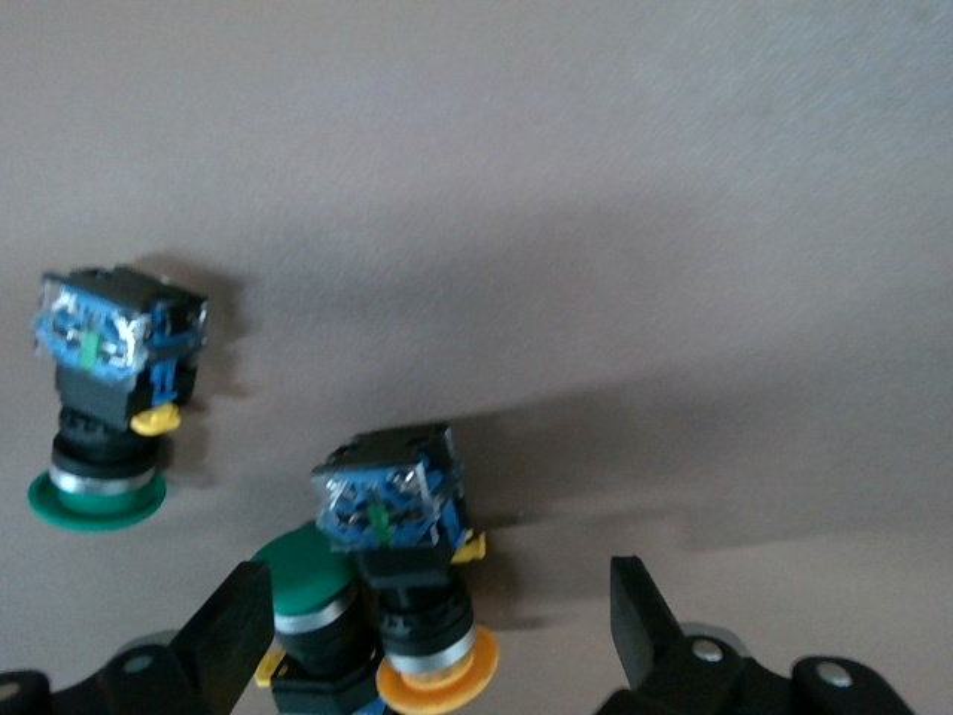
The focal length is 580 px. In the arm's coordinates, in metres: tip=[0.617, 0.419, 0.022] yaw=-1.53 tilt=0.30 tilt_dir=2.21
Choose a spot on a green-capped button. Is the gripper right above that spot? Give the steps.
Green-capped button: pixel (308, 572)
Going straight down, the gripper lands at: (442, 569)
Offset right in the picture ~ -0.042 m
Offset up in the picture ~ -0.007 m
Picture right, in the arm's axes = (cos(yaw), sin(yaw)) = (cos(-1.53), sin(-1.53)) = (0.041, -0.999)
Picture up, in the arm's axes = (-sin(yaw), cos(yaw)) = (0.999, 0.041)
Move = offset right * picture right + offset up * picture up = -0.042 * (0.041, -0.999) + (-0.007) * (0.999, 0.041) = (-0.009, 0.042) m
Target = tip + move = (0.617, 0.419) + (-0.009, 0.042) = (0.608, 0.461) m
Length of the move = sqrt((-0.009)**2 + 0.042**2) = 0.043 m
Lined up (within 0.02 m)? 0.043 >= 0.02, so no
